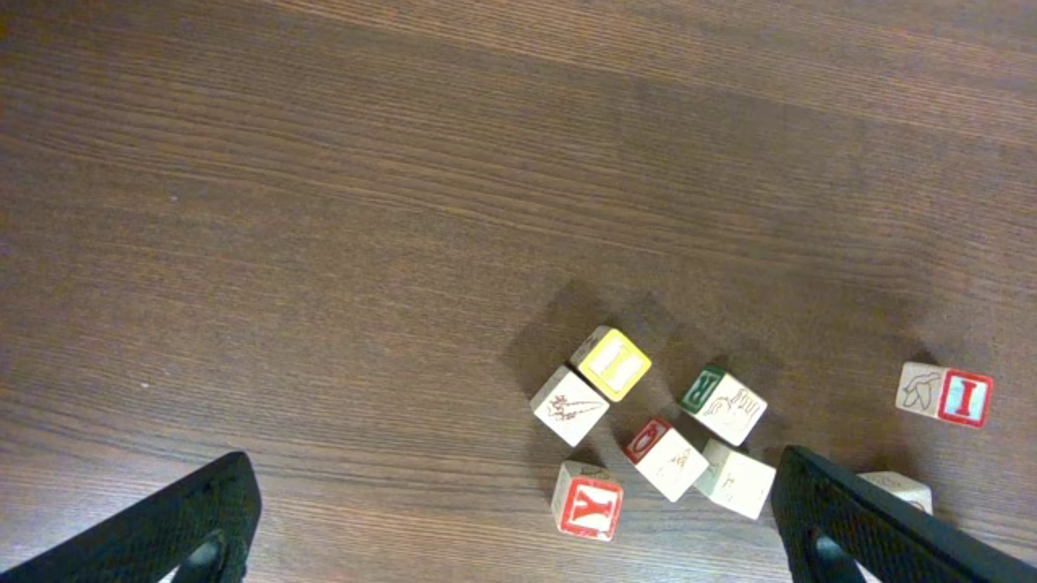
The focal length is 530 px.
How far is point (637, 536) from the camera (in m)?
0.317
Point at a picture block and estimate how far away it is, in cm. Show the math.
Location: (588, 491)
Opposite edges: (580, 537), (594, 467)
Span in pixels = √((594 - 580)² + (537 - 467)²) = 71 px
Physical span ≈ 3.7 cm
Distance = focal length · physical span / span in pixels = 530 · 3.7 / 71 = 27.6 cm
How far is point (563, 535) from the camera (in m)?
0.314
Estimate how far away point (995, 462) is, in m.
0.334
